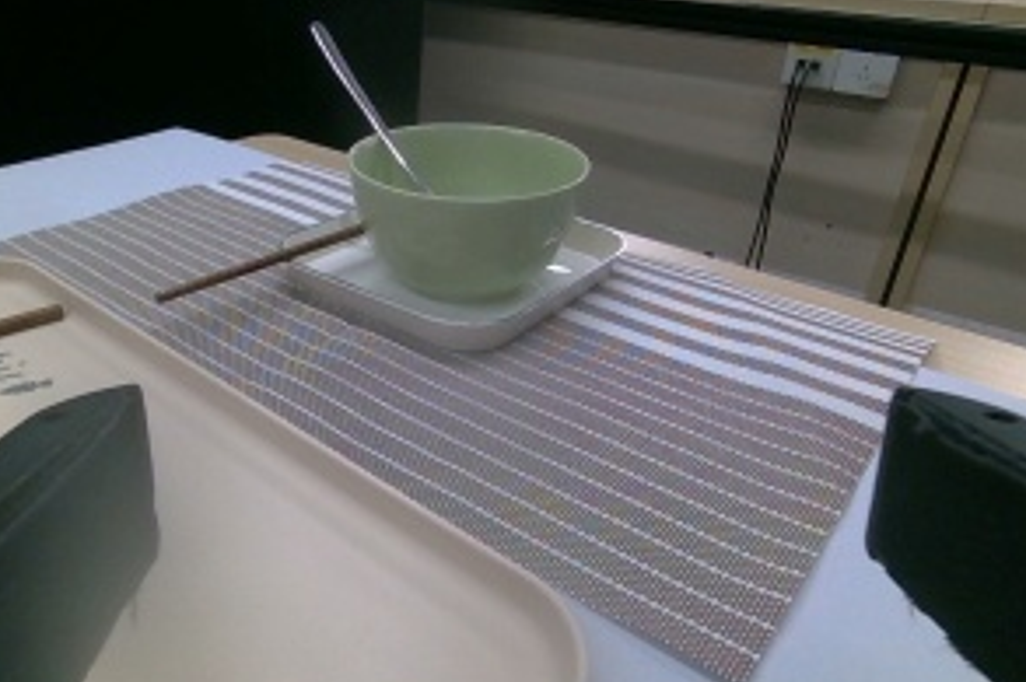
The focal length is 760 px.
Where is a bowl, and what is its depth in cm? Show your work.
Position in the image: (467, 239)
Opposite edges: (358, 211), (572, 211)
Size in the image = 572 - 358 = 214 px
True size ≈ 10.0 cm
Depth = focal length · true size / size in the image = 760 · 10.0 / 214 = 35.5 cm
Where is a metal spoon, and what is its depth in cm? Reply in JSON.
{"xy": [348, 82], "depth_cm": 42.4}
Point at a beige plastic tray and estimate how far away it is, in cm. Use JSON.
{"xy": [344, 652], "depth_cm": 20.5}
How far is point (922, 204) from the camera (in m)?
1.308
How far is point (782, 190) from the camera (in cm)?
142.1
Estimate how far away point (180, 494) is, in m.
0.258
